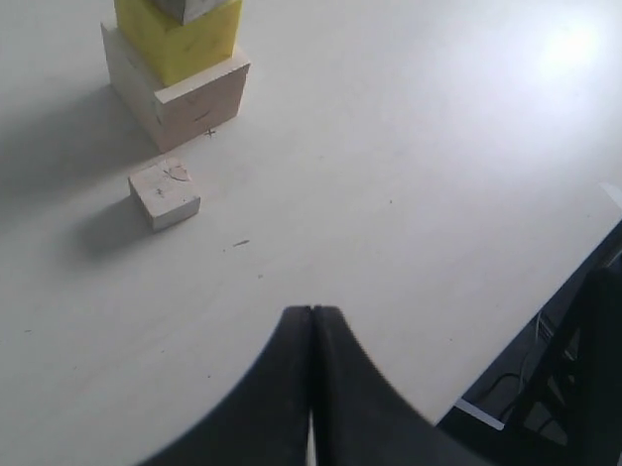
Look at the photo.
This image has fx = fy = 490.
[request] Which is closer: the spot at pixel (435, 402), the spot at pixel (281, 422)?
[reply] spot at pixel (281, 422)
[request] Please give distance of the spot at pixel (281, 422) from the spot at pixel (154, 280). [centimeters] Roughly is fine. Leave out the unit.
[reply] 34
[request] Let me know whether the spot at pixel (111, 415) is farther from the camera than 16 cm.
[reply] Yes.
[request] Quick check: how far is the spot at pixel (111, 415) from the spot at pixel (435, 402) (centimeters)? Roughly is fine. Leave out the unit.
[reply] 25
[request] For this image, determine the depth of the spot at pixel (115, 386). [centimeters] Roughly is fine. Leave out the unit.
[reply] 36
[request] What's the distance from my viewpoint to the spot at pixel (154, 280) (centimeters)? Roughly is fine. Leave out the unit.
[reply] 38
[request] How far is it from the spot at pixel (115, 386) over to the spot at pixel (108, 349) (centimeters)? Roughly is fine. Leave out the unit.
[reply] 3
